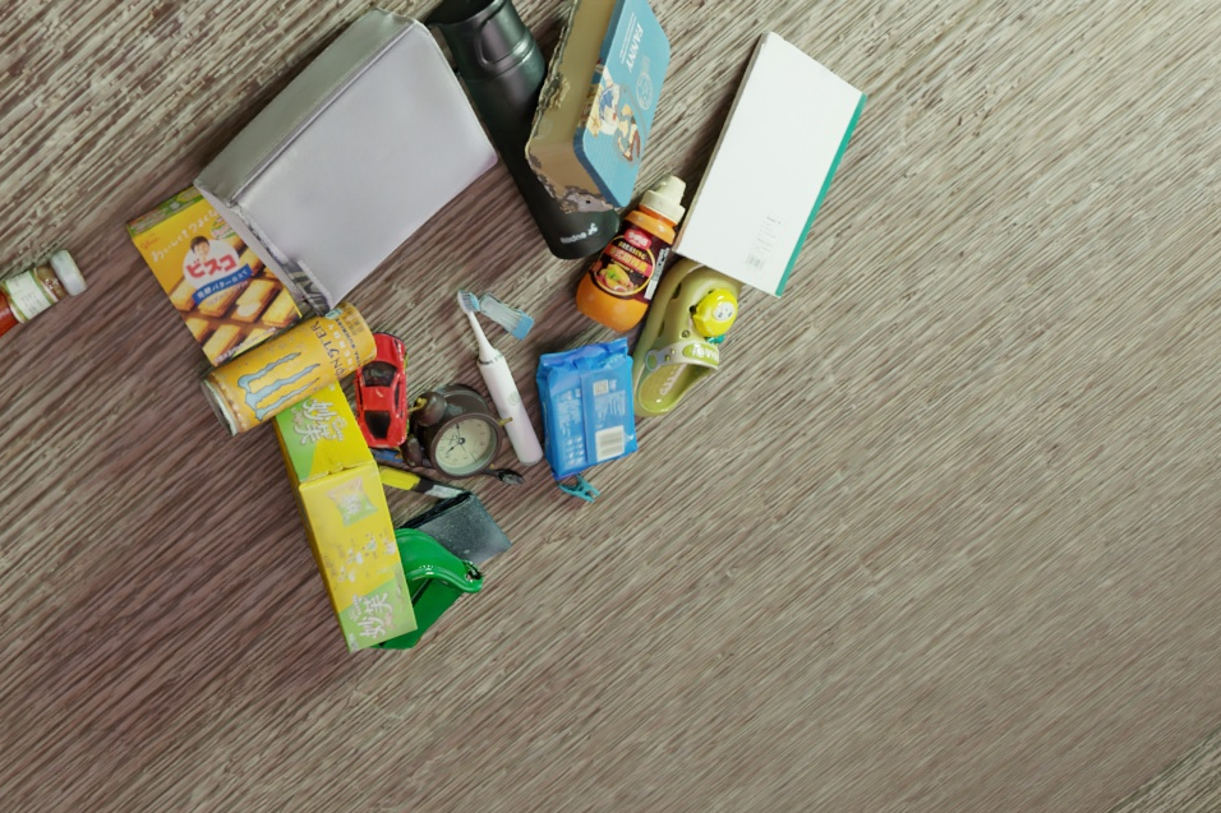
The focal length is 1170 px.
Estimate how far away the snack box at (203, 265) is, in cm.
95.6
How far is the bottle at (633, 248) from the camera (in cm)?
109.6
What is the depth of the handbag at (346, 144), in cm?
90.2
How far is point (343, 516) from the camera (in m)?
1.03
